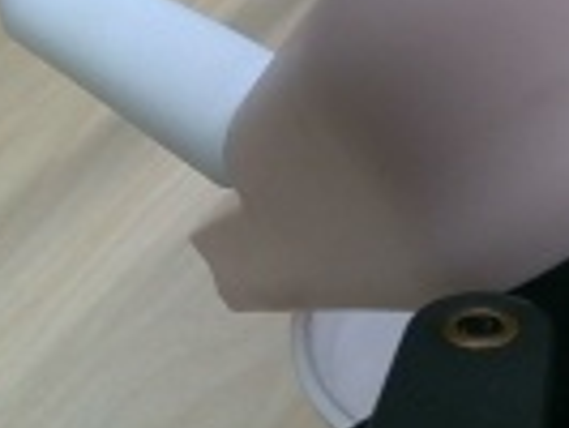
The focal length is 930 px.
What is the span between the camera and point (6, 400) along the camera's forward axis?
1.125 feet

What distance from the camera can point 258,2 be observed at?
15.70 inches

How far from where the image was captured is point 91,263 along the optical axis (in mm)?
360

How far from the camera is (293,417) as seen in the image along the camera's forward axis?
327 millimetres

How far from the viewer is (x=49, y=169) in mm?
377

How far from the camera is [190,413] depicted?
333mm

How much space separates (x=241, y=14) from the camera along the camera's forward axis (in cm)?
39.7

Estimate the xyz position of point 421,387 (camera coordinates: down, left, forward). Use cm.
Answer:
(1.3, -1.0, 6.8)

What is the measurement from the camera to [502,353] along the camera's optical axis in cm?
7.1

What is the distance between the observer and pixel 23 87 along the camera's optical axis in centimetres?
39.4
